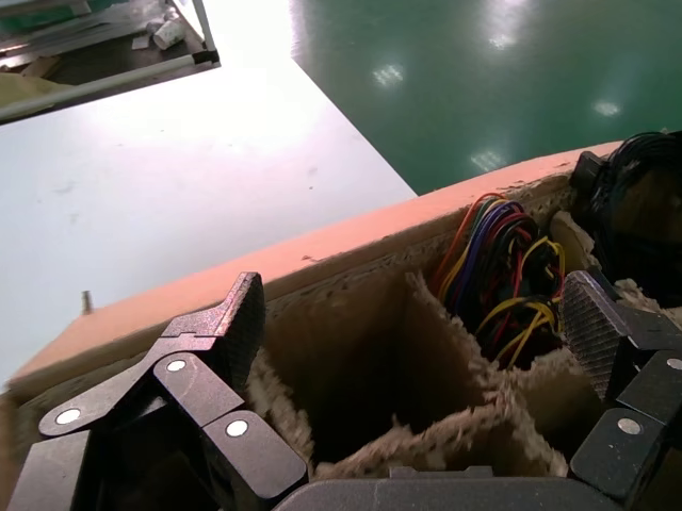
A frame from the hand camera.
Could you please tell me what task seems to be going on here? The gripper seems to be reaching into a divided cardboard box, perhaps to pick up or put away cables.
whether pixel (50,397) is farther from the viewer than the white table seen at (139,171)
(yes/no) No
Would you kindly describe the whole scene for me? An open black gripper is held over a cardboard box with rough, torn-edged dividers. One compartment holds a bundle of colourful wires, and black cables sit at the right. Behind the box are a white surface and a shiny green floor.
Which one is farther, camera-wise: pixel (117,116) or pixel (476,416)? pixel (117,116)
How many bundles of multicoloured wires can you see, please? There is one bundle of multicoloured wires.
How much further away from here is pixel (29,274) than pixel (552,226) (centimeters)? 34.9
